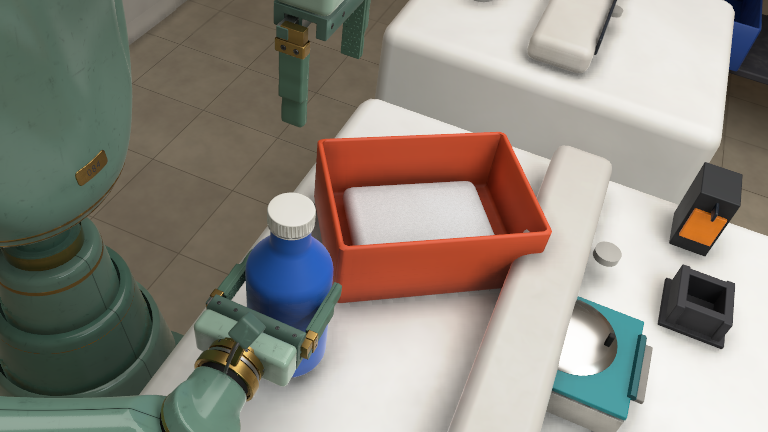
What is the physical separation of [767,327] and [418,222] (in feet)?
1.792

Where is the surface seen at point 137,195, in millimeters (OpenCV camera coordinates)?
(-820, -68, 2322)

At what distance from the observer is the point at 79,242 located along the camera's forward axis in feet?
3.774

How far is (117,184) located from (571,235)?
1773mm

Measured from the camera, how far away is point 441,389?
0.911 m

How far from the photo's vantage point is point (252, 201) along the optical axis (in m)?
2.365

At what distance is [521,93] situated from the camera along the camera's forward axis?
1.429 meters

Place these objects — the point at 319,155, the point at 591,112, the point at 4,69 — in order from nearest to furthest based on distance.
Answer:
the point at 4,69 → the point at 319,155 → the point at 591,112

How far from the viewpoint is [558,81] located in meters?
1.403

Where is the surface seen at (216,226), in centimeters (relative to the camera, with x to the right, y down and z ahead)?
(-54.4, 3.4, 227.0)

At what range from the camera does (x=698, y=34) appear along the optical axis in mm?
1594

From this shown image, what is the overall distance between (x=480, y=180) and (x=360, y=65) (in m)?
1.924

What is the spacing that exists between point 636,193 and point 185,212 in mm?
1532

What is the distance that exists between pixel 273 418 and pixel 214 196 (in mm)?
1598

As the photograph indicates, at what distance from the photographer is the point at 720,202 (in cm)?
105.6

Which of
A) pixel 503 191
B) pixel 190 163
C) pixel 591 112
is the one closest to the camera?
pixel 503 191

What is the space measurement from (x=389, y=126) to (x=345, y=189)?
0.204m

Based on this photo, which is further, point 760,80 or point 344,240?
point 760,80

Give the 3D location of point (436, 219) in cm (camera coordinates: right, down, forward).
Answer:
(8.0, 0.5, 106.1)

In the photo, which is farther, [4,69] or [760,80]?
[760,80]

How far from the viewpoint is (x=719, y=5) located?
1705mm

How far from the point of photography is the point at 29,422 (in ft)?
2.006

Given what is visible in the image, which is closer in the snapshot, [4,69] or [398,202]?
[4,69]
